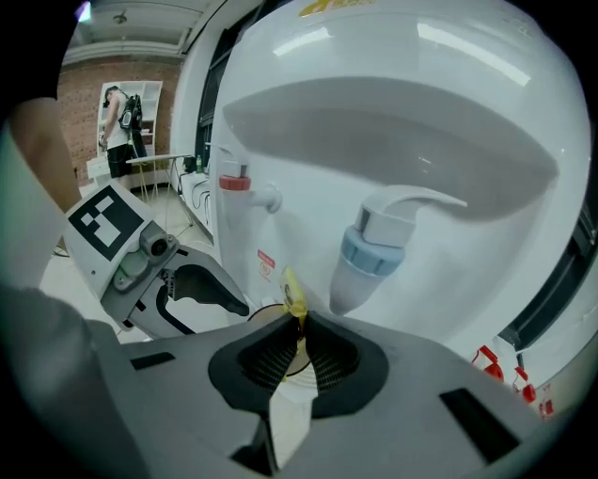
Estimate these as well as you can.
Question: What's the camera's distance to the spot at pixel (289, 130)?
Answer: approx. 10.7 centimetres

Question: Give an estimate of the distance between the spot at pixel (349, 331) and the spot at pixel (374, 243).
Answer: approx. 5.1 centimetres

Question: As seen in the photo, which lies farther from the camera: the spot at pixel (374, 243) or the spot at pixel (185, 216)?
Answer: the spot at pixel (185, 216)

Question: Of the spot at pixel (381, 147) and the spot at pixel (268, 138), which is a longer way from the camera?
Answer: the spot at pixel (268, 138)

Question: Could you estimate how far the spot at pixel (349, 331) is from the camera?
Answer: approx. 6.6 centimetres

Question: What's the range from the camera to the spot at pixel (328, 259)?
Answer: approx. 12.4 centimetres

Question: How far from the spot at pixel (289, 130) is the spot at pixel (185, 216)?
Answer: approx. 180.8 centimetres

